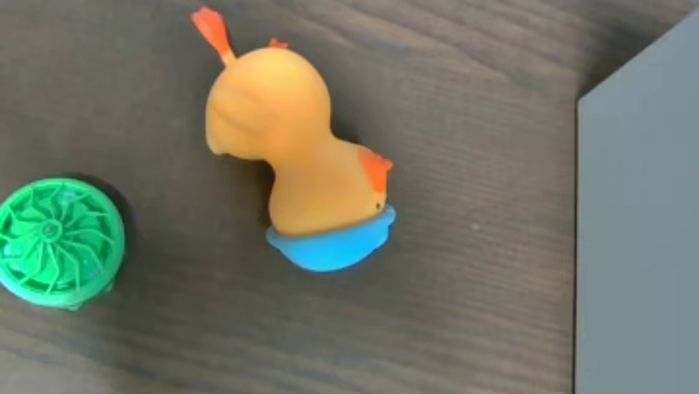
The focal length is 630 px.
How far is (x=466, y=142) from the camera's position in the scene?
12.90 inches

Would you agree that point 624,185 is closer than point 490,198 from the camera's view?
Yes

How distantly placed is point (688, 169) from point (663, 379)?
8.0cm

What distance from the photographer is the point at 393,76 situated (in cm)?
32.8

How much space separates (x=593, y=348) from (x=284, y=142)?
0.548 feet

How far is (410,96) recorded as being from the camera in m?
0.328

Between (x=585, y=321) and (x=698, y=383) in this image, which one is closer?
(x=698, y=383)

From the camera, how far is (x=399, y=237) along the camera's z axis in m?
0.302

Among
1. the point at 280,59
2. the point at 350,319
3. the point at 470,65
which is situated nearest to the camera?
the point at 280,59

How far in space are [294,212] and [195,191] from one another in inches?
2.32

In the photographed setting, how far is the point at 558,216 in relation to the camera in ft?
1.076

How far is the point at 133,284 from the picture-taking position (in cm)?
26.2

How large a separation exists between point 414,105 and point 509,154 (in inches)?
2.14

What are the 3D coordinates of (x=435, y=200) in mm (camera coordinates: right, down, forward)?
(41, 2, 313)

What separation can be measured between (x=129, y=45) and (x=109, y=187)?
0.072 m

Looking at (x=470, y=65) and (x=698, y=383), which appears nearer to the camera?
(x=698, y=383)

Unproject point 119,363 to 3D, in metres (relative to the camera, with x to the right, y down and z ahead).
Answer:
(-0.096, 0.069, 0.250)

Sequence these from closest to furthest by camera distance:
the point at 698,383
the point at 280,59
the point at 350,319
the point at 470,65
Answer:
the point at 698,383 → the point at 280,59 → the point at 350,319 → the point at 470,65

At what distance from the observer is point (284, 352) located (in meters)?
0.270

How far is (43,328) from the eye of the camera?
246mm

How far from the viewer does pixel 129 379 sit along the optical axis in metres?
0.249

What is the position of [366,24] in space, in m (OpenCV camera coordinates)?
(0.007, -0.088, 0.334)

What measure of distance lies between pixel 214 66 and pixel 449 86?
120mm
